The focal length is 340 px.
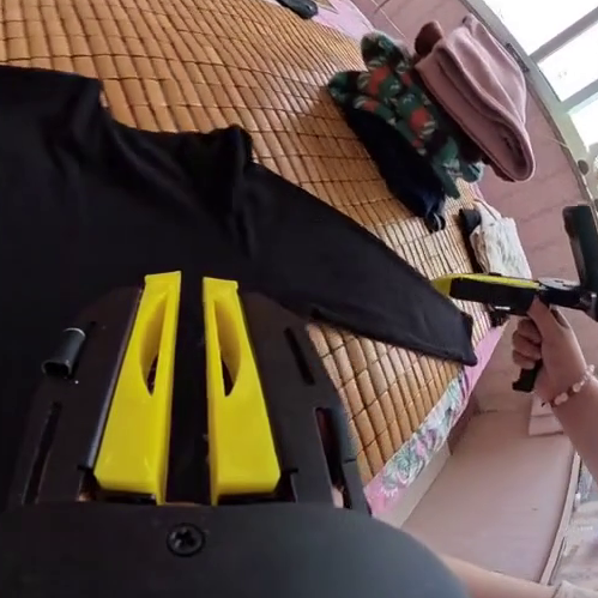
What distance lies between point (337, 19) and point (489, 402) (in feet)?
7.799

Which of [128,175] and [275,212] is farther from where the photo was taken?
[275,212]

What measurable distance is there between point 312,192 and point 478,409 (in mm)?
2403

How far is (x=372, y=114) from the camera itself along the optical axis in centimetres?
64.1

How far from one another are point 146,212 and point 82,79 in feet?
0.569

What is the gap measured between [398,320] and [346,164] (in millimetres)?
287

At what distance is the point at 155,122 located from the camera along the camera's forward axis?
0.345m

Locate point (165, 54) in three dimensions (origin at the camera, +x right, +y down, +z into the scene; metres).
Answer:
(-0.172, -0.359, 0.384)

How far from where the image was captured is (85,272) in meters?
0.254

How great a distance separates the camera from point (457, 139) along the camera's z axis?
59.0 cm

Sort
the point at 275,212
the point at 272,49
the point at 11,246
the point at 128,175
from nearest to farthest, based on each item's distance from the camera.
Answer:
the point at 11,246 < the point at 128,175 < the point at 275,212 < the point at 272,49

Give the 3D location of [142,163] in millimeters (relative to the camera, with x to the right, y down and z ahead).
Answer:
(-159, -144, 308)

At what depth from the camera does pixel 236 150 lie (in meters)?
0.372

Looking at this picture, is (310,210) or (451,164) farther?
(451,164)

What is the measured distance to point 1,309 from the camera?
7.72 inches

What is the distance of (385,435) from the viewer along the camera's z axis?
1.536ft

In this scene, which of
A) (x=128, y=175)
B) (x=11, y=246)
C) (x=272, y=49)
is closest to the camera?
(x=11, y=246)

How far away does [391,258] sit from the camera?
1.912 ft

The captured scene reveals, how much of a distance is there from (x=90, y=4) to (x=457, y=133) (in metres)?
0.676

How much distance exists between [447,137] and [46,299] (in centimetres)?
69.5

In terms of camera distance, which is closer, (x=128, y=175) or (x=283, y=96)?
(x=128, y=175)

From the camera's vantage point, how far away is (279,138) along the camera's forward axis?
48.9 centimetres

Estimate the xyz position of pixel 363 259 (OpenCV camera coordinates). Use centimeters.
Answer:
(10.1, -5.9, 52.5)
